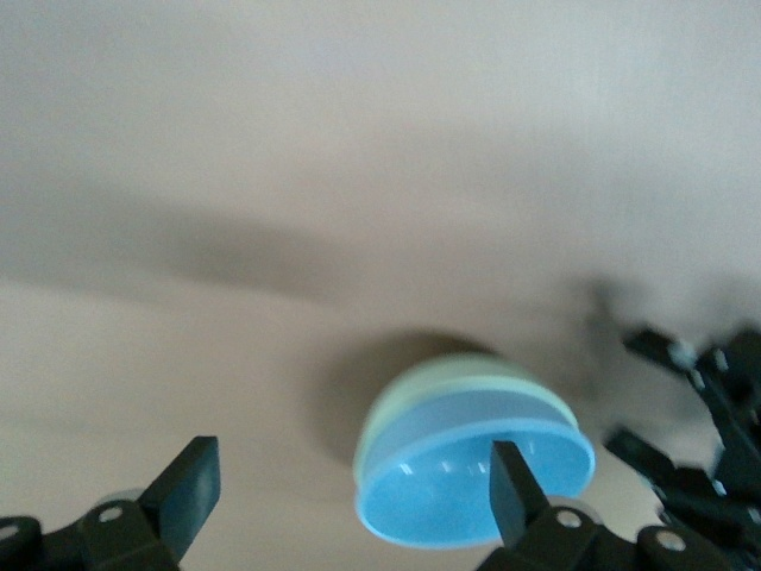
How deep is the green bowl at (442, 378) relative to the fingertips, in the gripper's pointing direction? Give it in mm.
approx. 86 millimeters
gripper axis vs the green bowl at (442, 378): inside 20 millimeters? True or false?
false
